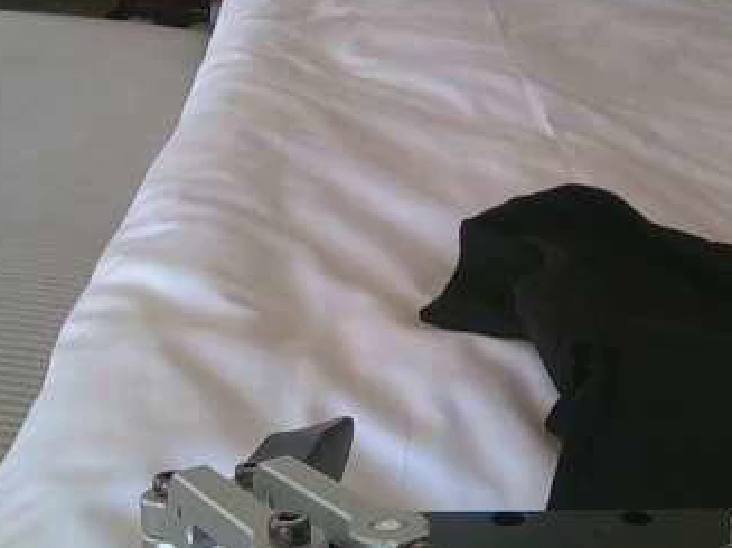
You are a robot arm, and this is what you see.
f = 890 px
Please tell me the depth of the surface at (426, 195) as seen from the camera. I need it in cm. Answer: 60.2 centimetres
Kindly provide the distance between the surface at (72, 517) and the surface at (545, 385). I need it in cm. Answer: 20.2 centimetres
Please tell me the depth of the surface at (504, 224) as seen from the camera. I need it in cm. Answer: 52.6 centimetres
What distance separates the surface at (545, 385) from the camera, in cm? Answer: 40.8 centimetres
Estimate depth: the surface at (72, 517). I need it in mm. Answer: 341 millimetres
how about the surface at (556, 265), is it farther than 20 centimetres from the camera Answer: Yes
